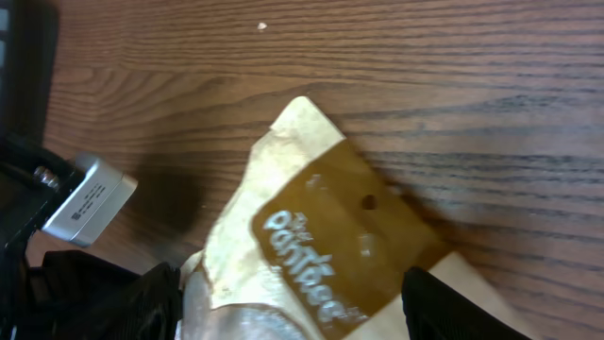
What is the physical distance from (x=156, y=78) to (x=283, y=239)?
0.182 meters

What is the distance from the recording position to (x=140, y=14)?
27.3cm

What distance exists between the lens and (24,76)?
1.131 ft

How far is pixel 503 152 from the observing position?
0.434 feet

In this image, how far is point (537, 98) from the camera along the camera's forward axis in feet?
0.416

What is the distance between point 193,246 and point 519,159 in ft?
0.678

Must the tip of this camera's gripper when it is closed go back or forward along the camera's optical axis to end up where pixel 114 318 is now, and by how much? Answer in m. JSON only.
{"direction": "back", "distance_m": 0.031}

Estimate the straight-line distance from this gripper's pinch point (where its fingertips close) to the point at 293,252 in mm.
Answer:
75

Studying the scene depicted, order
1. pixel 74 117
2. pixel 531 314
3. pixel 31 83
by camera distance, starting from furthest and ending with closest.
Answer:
1. pixel 31 83
2. pixel 74 117
3. pixel 531 314

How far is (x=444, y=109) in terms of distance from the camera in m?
0.145

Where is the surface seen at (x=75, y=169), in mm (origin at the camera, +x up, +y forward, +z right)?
(-1, 150, -110)

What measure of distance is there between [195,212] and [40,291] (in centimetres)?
9.7

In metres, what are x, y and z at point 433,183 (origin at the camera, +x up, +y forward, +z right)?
(-0.007, 0.146, 0.064)

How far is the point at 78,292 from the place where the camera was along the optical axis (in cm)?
15.8

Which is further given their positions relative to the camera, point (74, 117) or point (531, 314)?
point (74, 117)

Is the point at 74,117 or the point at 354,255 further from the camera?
the point at 74,117

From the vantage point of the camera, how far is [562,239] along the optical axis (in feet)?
0.397

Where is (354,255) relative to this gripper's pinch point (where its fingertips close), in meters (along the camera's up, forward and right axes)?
(-0.009, 0.058, 0.028)

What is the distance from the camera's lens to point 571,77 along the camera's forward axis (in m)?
0.122

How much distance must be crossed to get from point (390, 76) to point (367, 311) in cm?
11.8

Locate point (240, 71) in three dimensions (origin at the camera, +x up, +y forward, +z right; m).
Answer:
(0.067, 0.210, -0.041)

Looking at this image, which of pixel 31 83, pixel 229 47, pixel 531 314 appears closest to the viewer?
pixel 531 314

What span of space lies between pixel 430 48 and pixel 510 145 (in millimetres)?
58

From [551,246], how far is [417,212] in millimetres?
53

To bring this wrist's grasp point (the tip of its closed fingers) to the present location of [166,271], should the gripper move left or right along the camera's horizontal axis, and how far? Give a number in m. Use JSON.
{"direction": "left", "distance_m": 0.039}

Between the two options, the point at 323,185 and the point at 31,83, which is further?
the point at 31,83

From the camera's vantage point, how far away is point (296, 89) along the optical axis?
187mm
